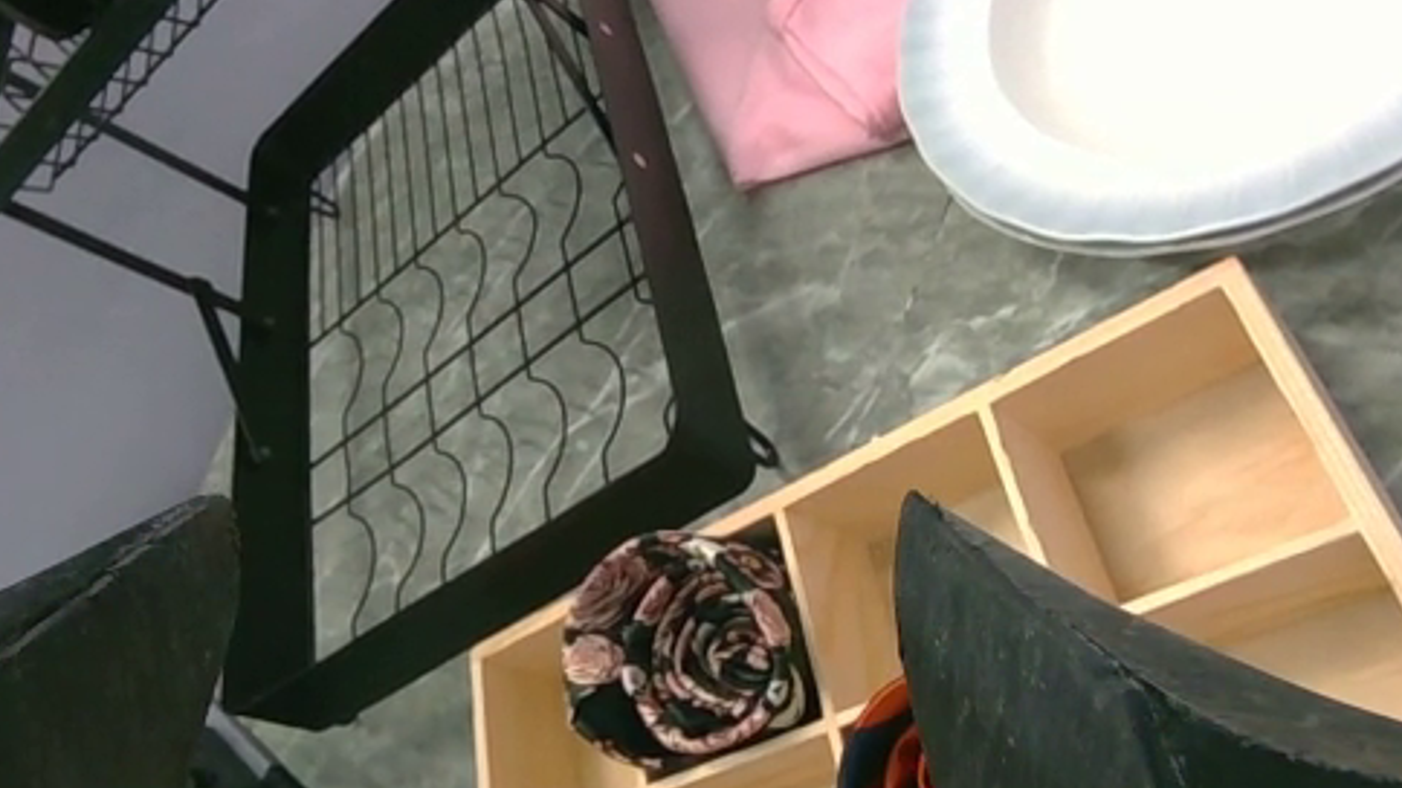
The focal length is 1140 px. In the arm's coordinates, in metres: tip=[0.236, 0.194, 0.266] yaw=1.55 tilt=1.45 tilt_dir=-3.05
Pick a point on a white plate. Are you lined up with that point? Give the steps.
White plate: at (1203, 13)
Going straight down, the gripper lands at: (1183, 781)
Gap right in the picture ≈ 0.062 m
Gap up in the picture ≈ 0.237 m
Picture right, in the arm's axes = (cos(yaw), sin(yaw)) = (cos(1.55), sin(1.55)) = (0.021, 1.000)
Picture up, in the arm's axes = (-sin(yaw), cos(yaw)) = (-1.000, 0.021)
Move = gap right × picture right + gap up × picture up = 0.062 × (0.021, 1.000) + 0.237 × (-1.000, 0.021) = (-0.236, 0.067) m
Target = tip + move = (0.236, 0.194) + (-0.236, 0.067) = (0.000, 0.261) m
Distance to move = √((-0.236)² + 0.067²) = 0.245 m
Lined up (within 0.02 m)? 0.245 ≥ 0.02, so no
